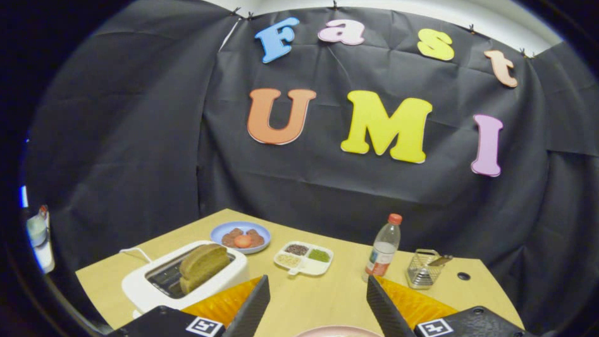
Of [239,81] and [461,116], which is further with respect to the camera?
[239,81]

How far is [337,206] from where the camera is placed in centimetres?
83.2

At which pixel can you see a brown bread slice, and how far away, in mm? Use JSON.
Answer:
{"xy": [203, 265], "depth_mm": 225}

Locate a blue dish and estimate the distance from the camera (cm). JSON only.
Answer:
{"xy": [219, 231], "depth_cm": 65.4}

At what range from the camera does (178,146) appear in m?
0.881

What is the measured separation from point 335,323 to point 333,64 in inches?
41.96

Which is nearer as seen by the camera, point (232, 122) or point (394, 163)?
point (394, 163)

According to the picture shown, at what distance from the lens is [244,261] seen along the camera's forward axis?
0.285 m

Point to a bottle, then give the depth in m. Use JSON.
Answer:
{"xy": [384, 247], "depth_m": 0.429}

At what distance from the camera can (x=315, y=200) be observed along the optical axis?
0.862 metres

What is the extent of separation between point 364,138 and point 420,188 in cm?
33.6

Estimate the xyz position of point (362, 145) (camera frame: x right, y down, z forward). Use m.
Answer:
(0.255, -0.114, 0.804)

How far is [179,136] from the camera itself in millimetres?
874

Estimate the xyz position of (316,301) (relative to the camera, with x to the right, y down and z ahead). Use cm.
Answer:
(2.8, 34.3, 36.7)

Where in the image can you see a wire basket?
(424, 269)

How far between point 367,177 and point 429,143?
317 mm

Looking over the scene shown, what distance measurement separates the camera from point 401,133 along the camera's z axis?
29.37 inches

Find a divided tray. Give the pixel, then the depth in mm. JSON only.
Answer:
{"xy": [303, 257], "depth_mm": 549}

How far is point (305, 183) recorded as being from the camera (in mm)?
874

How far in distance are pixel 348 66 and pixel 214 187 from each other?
94.3cm

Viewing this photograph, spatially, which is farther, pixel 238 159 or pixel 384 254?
pixel 238 159

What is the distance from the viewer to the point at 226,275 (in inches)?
9.50
